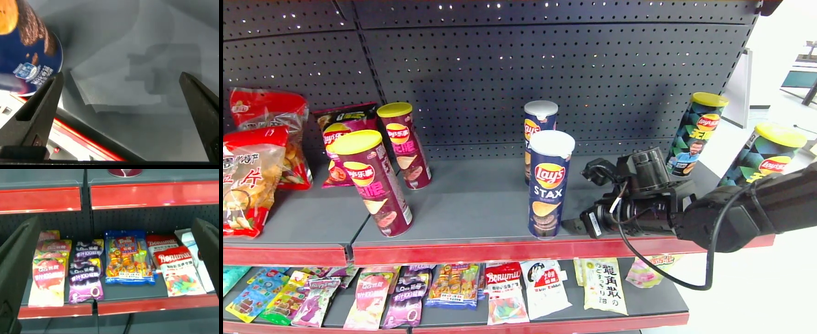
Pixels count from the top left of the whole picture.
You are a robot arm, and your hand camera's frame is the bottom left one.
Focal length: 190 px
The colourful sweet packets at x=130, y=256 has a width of 154 mm.
